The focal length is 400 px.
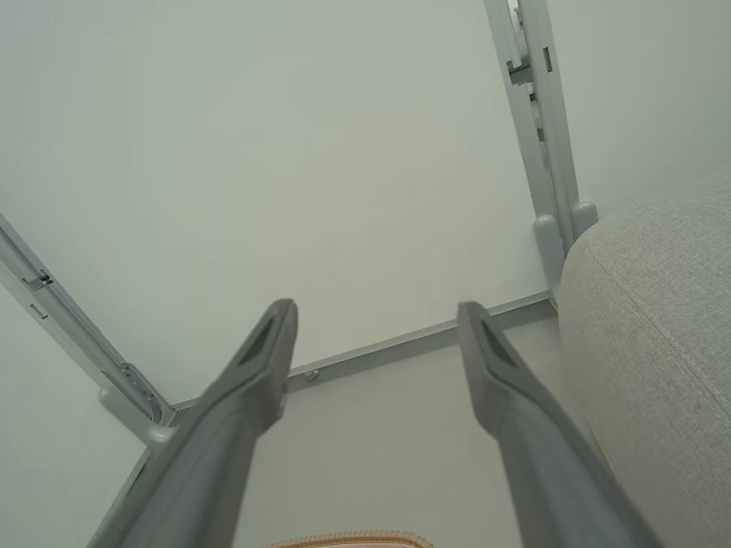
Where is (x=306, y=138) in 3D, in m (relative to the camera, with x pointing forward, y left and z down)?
(0.657, 0.097, -0.220)

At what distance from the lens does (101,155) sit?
68.0cm

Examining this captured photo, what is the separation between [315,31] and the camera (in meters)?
0.585

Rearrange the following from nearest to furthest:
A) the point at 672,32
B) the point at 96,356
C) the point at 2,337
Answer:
the point at 672,32
the point at 2,337
the point at 96,356

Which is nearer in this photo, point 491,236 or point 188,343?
point 491,236

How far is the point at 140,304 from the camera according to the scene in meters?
0.824

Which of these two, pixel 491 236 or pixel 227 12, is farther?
pixel 491 236

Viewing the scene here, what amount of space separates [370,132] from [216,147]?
25.9 cm

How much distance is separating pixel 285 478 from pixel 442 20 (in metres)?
0.799

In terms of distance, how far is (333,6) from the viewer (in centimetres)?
56.9

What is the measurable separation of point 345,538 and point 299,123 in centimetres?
58.0

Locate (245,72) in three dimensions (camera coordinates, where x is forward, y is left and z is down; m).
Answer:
(0.613, 0.184, -0.309)

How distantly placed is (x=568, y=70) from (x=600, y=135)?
0.115 meters

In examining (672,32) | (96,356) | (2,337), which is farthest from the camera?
(96,356)

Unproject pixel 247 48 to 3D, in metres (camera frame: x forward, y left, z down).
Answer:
(0.598, 0.177, -0.338)

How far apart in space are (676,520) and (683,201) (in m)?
0.277

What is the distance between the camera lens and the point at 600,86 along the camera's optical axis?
598 mm

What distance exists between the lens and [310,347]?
85.7cm

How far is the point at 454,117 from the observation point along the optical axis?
63.1 centimetres

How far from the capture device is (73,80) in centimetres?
62.4

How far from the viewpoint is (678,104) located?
0.601 meters

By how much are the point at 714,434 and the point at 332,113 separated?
59.5cm

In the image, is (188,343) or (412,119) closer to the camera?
(412,119)
